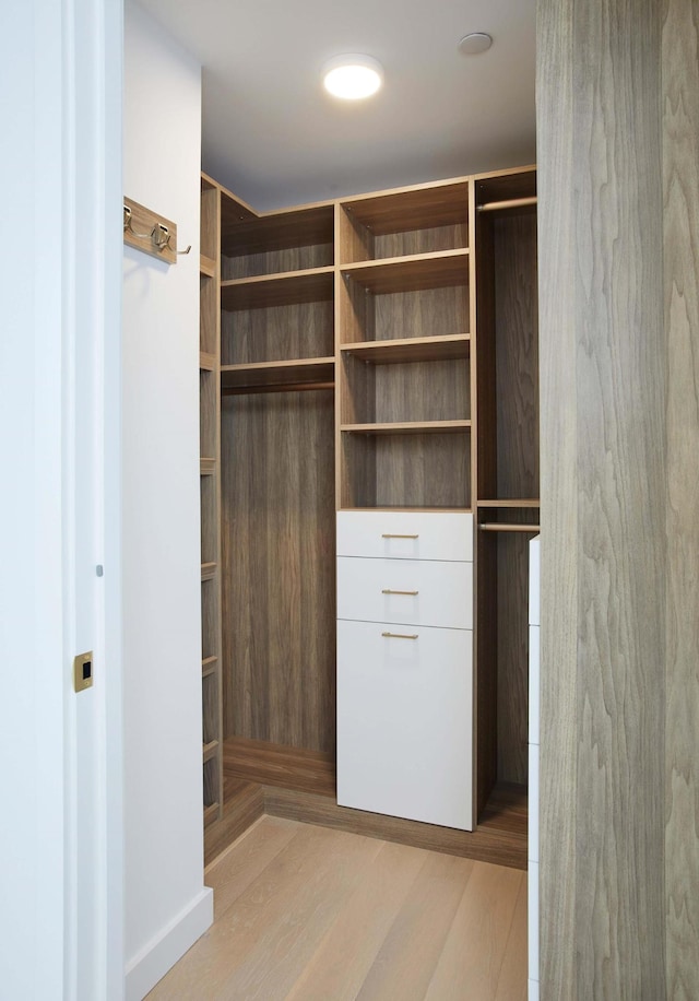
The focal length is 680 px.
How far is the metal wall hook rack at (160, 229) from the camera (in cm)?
178.3
